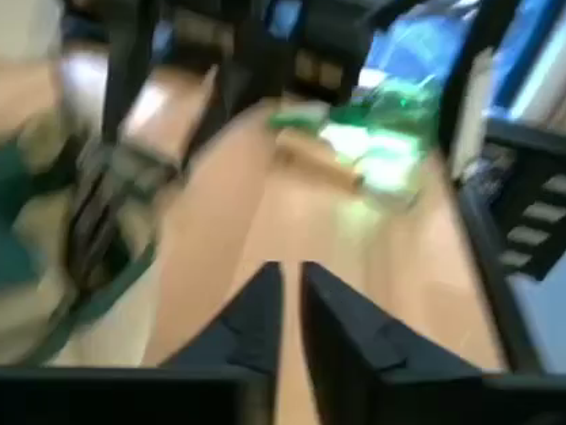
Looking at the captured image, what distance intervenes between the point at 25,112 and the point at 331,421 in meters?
0.45

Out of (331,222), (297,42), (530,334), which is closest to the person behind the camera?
(297,42)

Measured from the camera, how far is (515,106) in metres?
3.12

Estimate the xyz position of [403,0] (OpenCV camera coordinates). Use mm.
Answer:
(138, -245, 513)

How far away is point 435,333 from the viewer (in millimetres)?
312

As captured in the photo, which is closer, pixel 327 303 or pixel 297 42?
pixel 327 303

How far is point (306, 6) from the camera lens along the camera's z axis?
0.782 feet

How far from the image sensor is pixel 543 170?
0.59 metres

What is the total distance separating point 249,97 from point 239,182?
0.526ft

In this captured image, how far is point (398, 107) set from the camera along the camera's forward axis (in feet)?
1.58

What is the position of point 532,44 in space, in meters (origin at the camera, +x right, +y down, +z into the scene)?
(1.586, -1.076, 2.901)

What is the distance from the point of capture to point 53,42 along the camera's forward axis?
52.4cm

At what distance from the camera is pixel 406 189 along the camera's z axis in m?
0.46

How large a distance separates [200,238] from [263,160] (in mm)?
140

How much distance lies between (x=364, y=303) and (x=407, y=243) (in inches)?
12.55

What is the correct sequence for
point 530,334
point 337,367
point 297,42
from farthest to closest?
point 530,334 > point 297,42 > point 337,367

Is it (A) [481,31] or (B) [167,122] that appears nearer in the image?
(B) [167,122]

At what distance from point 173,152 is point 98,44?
0.29 meters

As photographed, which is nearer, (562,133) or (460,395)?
(460,395)

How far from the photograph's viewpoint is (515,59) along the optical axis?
9.799 feet

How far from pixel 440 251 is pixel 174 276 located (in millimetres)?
229

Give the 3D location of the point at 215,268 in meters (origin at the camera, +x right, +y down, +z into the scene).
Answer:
(-0.049, 0.040, 0.311)

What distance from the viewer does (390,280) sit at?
345 mm
